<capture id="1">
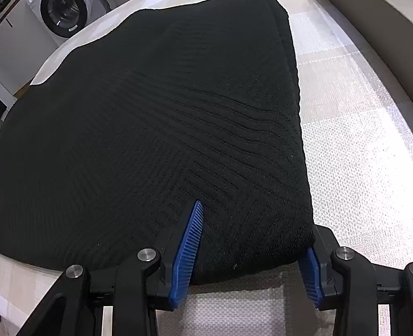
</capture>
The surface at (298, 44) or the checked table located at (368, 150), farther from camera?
The surface at (298, 44).
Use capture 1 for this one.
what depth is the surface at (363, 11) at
About 0.149 meters.
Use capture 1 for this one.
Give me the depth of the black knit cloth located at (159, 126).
About 0.176 meters.
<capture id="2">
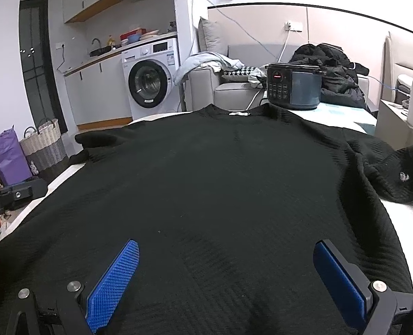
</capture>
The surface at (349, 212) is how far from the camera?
About 0.190 meters.
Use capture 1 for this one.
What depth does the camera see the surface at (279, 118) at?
About 0.134 meters.
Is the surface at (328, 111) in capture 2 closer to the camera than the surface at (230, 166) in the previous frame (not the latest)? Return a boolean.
False
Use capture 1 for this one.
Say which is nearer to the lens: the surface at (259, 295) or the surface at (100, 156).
The surface at (259, 295).
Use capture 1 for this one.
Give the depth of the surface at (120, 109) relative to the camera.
About 0.212 meters.
